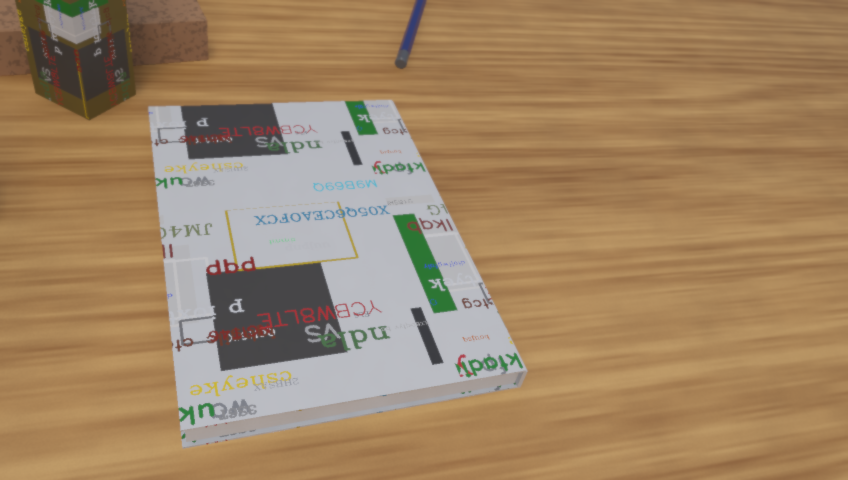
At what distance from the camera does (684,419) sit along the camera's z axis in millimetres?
327

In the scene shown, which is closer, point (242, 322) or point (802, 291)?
point (242, 322)

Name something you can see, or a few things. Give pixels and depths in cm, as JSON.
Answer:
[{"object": "book", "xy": [313, 270], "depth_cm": 33.6}]

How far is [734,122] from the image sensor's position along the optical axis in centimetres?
53.7

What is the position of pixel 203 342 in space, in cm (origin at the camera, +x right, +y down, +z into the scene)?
(-9.0, 4.2, 29.6)

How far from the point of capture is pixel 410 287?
0.339 metres

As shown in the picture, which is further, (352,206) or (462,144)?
(462,144)

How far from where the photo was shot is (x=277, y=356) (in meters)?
0.298

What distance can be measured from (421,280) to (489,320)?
0.038 m

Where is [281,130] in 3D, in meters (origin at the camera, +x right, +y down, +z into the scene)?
(-0.081, -0.062, 0.411)

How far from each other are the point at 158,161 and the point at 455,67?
0.236m

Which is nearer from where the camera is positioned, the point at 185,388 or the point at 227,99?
the point at 185,388

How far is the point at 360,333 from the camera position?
314 mm

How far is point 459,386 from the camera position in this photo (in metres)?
0.311

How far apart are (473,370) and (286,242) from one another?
0.358 feet

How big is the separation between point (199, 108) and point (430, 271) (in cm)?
17.1

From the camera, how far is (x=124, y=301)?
321mm

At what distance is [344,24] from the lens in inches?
21.36
